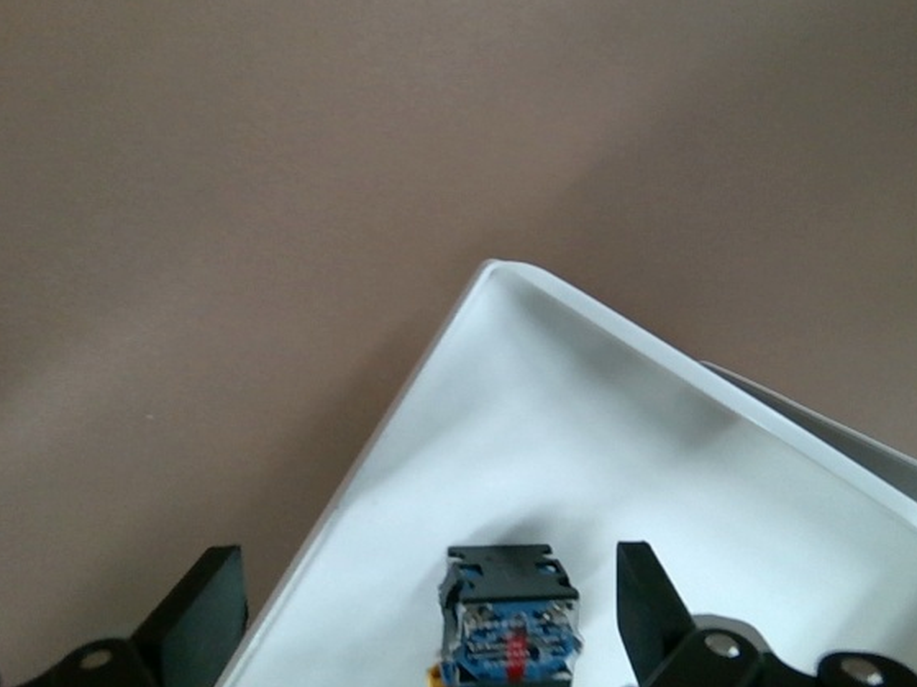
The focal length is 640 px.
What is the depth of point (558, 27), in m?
0.30
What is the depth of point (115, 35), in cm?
27.7
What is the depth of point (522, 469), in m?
0.19
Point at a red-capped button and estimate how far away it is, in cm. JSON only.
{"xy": [515, 640], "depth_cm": 16.9}
